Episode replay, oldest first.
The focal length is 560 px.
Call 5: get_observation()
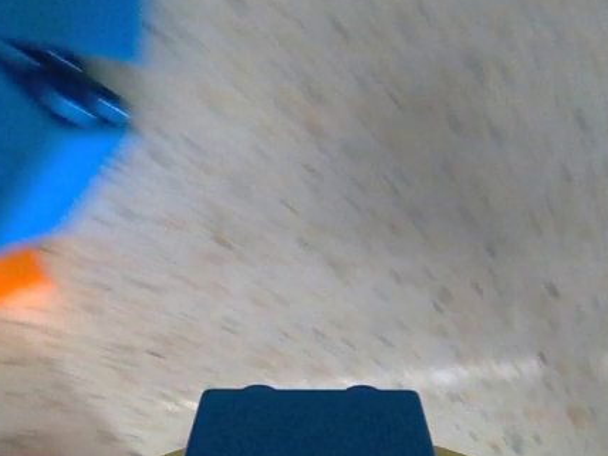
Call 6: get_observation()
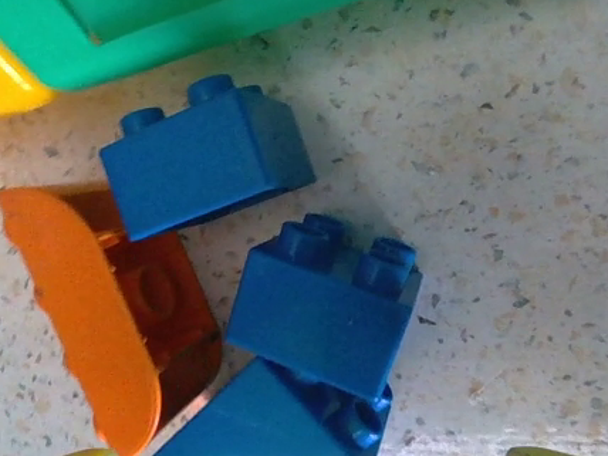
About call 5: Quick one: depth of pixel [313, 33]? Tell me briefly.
About 13.4 centimetres from the camera.

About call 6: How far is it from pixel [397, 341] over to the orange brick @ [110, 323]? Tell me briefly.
Close to 5.8 centimetres.

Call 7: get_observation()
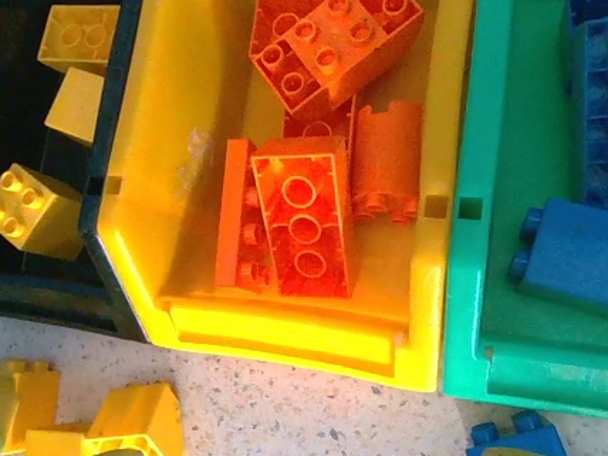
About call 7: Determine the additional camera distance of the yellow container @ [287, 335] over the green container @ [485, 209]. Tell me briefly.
Estimated 5.0 centimetres.

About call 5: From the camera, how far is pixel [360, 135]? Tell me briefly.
Estimated at 13.6 centimetres.

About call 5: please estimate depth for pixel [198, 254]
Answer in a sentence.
It's about 15.1 centimetres away.

